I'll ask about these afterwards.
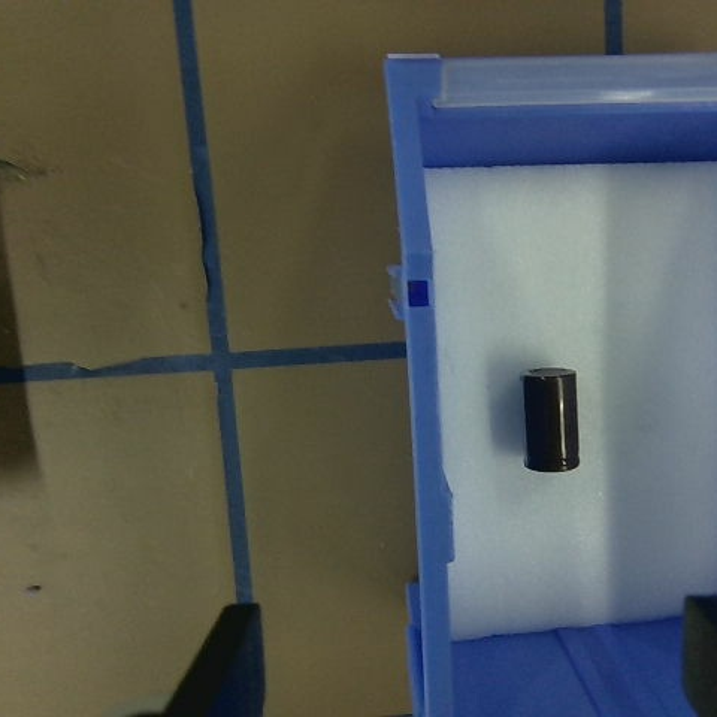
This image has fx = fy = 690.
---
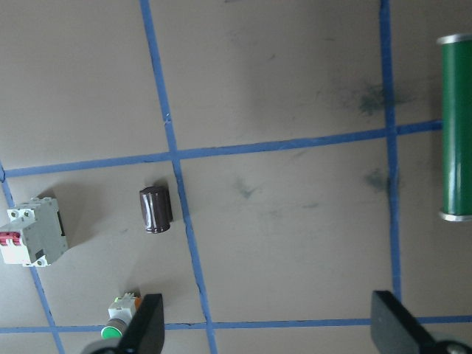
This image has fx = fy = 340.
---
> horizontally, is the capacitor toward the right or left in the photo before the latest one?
Right.
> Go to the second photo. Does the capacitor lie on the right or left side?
Left.
